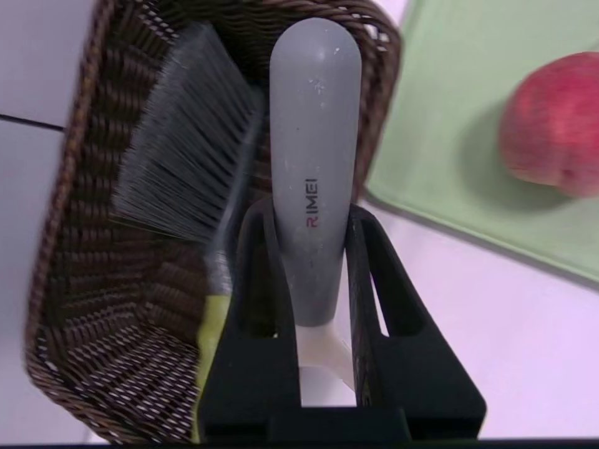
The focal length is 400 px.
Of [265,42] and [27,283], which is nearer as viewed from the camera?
[265,42]

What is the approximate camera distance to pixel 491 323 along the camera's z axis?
271 millimetres

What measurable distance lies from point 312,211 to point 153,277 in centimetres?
27.4

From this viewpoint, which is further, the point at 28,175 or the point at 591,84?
the point at 28,175

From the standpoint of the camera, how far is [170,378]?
1.052 feet

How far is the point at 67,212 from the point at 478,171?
0.935ft

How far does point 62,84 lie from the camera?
0.256m

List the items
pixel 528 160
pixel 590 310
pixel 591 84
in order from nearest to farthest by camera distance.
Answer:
1. pixel 591 84
2. pixel 528 160
3. pixel 590 310

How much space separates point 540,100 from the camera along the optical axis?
0.653 feet

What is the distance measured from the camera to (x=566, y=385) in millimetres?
256

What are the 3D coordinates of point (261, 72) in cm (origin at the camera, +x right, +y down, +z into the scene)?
(-2.8, -11.2, 29.6)

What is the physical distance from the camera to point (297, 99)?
0.118 meters

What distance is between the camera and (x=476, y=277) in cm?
27.3

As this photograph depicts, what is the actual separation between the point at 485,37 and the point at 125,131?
25.7cm

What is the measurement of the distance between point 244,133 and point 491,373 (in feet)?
0.759

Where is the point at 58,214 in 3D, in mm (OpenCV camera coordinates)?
(-168, -7, 272)

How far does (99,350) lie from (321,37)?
31.0 cm

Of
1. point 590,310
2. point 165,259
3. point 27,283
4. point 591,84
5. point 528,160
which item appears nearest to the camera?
point 591,84

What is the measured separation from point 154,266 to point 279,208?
26.1 cm

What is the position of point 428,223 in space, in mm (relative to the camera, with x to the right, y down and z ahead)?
(89, -1, 285)

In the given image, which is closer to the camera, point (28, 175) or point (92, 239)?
point (28, 175)

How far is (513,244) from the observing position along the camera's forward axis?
263 mm

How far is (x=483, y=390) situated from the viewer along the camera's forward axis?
0.274 meters
